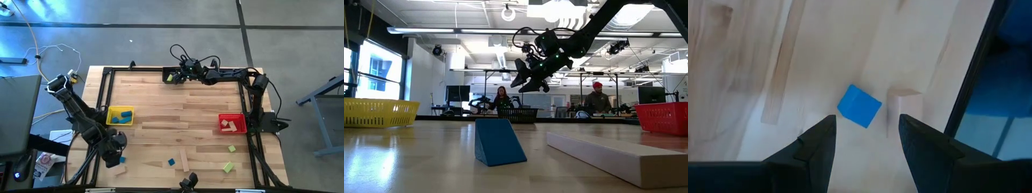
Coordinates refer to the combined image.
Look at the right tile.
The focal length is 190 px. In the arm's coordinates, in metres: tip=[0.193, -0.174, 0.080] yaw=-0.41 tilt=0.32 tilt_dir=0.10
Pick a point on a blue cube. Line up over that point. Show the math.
Blue cube: at (859, 106)
Spot straight below the gripper: (837, 92)
Error right in the image ~ 0.014 m
Error up in the image ~ -0.007 m
Image right, in the arm's axes = (cos(yaw), sin(yaw)) = (cos(-0.41), sin(-0.41)) = (0.917, -0.399)
Image up, in the arm's axes = (-sin(yaw), cos(yaw)) = (0.399, 0.917)
Move = error right * image right + error up * image up = 0.014 * (0.917, -0.399) + (-0.007) * (0.399, 0.917) = (0.010, -0.012) m
New position = tip + move = (0.193, -0.174) + (0.010, -0.012) = (0.203, -0.186) m
Length of the move = sqrt(0.010**2 + (-0.012)**2) = 0.016 m
Lined up before moving (within 0.02 m)? 0.016 < 0.02, so yes
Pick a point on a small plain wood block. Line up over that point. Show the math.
Small plain wood block: at (903, 103)
Spot straight below the gripper: (837, 92)
Error right in the image ~ 0.074 m
Error up in the image ~ -0.015 m
Image right, in the arm's axes = (cos(yaw), sin(yaw)) = (cos(-0.41), sin(-0.41)) = (0.917, -0.399)
Image up, in the arm's axes = (-sin(yaw), cos(yaw)) = (0.399, 0.917)
Move = error right * image right + error up * image up = 0.074 * (0.917, -0.399) + (-0.015) * (0.399, 0.917) = (0.062, -0.043) m
New position = tip + move = (0.193, -0.174) + (0.062, -0.043) = (0.255, -0.217) m
Length of the move = sqrt(0.062**2 + (-0.043)**2) = 0.075 m
Lined up before moving (within 0.02 m)? 0.075 >= 0.02, so no
